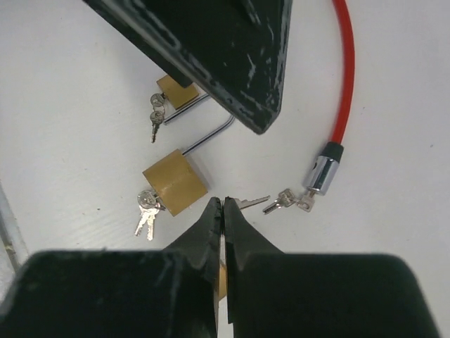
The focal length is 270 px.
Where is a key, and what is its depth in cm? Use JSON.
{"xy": [286, 198], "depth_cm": 31.3}
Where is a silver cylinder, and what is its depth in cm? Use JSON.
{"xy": [319, 179], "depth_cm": 30.1}
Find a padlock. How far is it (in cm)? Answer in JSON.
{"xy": [177, 186], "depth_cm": 28.4}
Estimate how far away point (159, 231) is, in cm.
29.5
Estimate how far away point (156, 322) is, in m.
0.029
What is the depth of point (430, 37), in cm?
35.4
